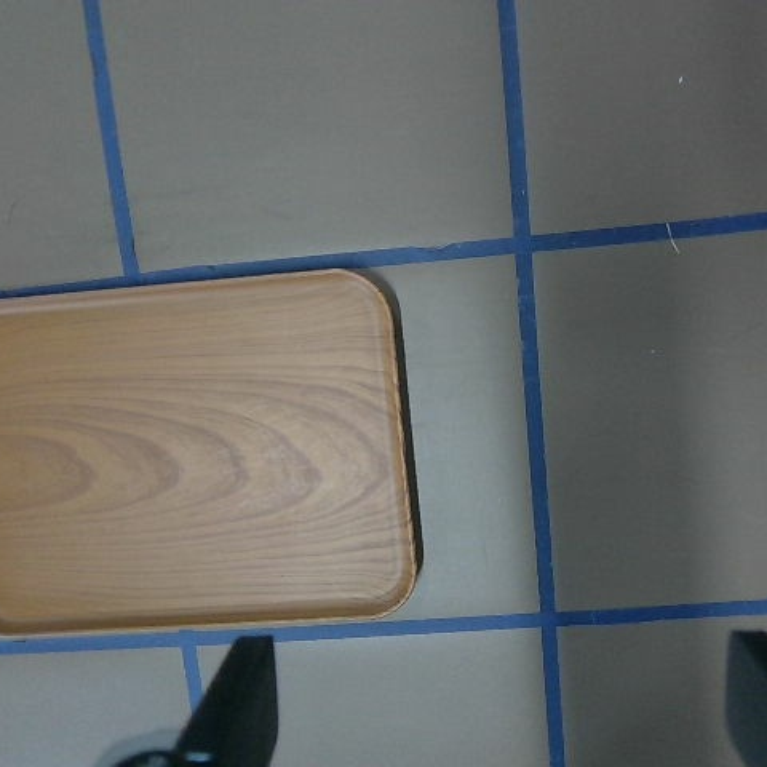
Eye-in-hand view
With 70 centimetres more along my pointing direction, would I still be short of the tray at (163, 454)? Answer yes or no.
No
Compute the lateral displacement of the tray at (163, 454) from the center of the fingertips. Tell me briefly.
It comes to 19.1 centimetres to the left.
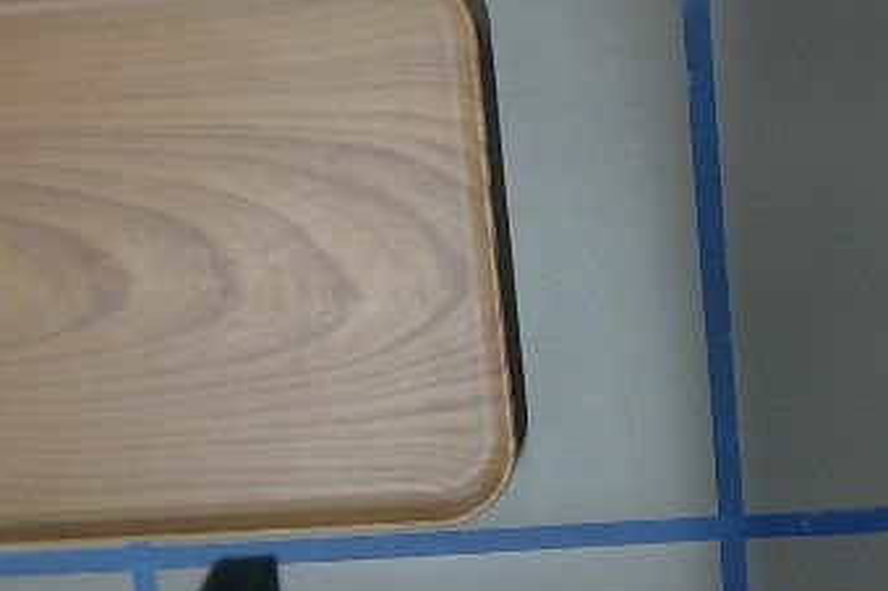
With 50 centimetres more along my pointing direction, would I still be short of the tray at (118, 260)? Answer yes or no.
No
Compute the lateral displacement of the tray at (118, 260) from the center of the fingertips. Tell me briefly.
It comes to 18.3 centimetres to the left.
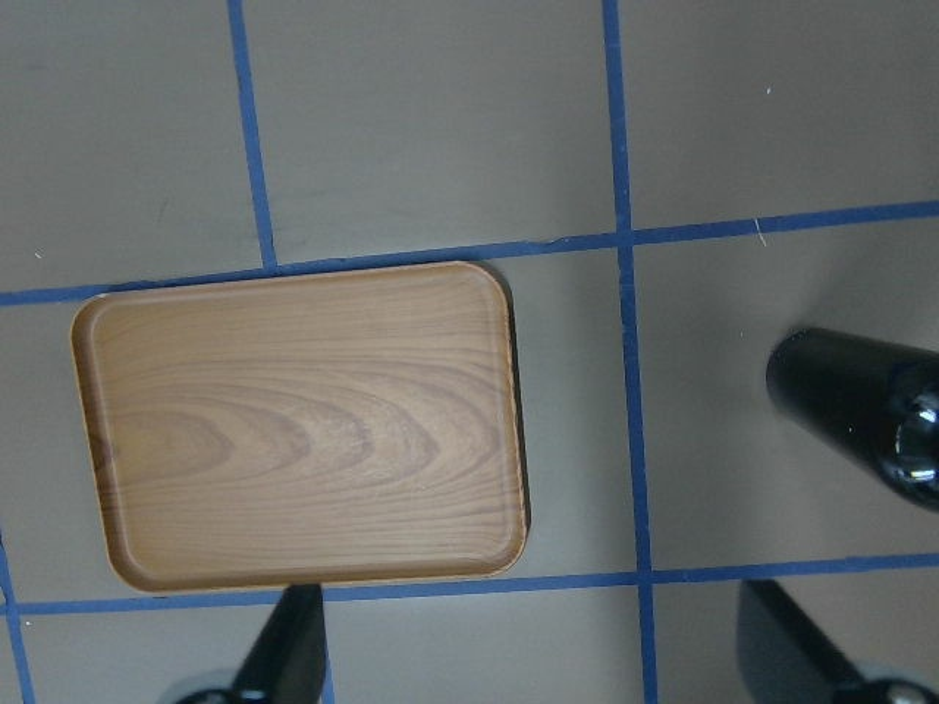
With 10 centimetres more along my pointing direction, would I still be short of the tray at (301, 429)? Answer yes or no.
Yes
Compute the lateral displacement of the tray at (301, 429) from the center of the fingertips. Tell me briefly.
It comes to 13.6 centimetres to the left.
